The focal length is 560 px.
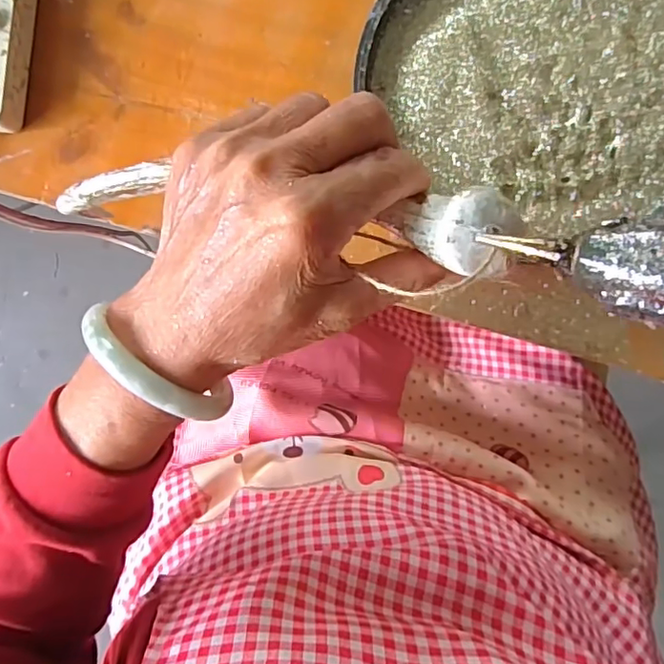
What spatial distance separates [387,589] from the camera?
11.17 inches

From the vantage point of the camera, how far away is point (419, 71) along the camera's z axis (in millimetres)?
365

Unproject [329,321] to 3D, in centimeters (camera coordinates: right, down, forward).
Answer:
(-0.2, -0.5, 20.8)

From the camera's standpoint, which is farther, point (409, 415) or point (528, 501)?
point (409, 415)

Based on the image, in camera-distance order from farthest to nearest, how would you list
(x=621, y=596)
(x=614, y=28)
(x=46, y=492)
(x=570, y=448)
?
(x=570, y=448)
(x=621, y=596)
(x=614, y=28)
(x=46, y=492)

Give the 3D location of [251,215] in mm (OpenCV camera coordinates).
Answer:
(-27, -38, 176)

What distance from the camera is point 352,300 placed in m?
0.206

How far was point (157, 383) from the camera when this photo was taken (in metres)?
0.203

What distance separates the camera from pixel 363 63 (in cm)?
35.7

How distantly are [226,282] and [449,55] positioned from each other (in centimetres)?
27.0

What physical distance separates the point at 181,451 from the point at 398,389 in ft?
0.604

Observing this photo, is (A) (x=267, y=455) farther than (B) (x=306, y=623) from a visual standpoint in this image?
Yes

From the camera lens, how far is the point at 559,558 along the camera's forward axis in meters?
0.404

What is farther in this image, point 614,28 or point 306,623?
point 614,28

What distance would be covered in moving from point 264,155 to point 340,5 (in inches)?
10.45

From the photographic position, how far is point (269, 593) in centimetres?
25.8

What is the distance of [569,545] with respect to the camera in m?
0.415

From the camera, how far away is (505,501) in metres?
0.414

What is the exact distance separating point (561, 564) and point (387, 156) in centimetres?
32.5

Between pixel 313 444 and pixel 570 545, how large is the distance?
18.7cm

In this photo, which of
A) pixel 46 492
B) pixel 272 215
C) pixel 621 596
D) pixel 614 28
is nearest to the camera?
pixel 272 215

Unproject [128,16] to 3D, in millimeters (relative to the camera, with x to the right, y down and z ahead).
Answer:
(-150, -233, 378)

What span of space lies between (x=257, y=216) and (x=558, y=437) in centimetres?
36.3
